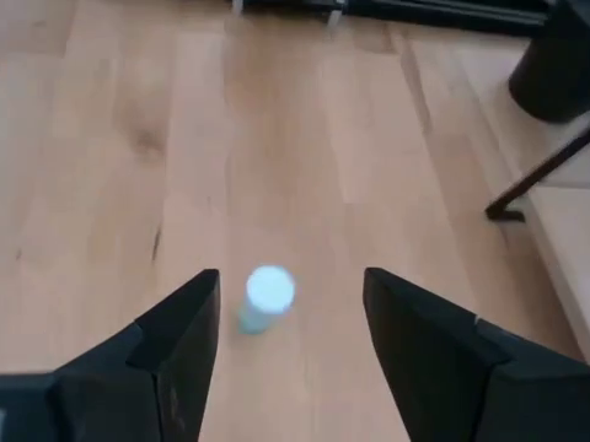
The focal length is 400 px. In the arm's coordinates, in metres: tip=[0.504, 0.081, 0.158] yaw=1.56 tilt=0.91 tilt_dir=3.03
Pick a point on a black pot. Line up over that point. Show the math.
Black pot: at (589, 57)
Going straight down, the gripper lands at: (245, 383)
Error right in the image ≈ 0.295 m
Error up in the image ≈ 0.269 m
Image right, in the arm's axes = (cos(yaw), sin(yaw)) = (cos(1.56), sin(1.56)) = (0.011, 1.000)
Image up, in the arm's axes = (-sin(yaw), cos(yaw)) = (-1.000, 0.011)
Move = error right * image right + error up * image up = 0.295 * (0.011, 1.000) + 0.269 * (-1.000, 0.011) = (-0.266, 0.298) m
New position = tip + move = (0.504, 0.081) + (-0.266, 0.298) = (0.238, 0.379) m
Length of the move = sqrt((-0.266)^2 + 0.298^2) = 0.399 m
Lined up to begin with (within 0.02 m)? 0.399 >= 0.02, so no
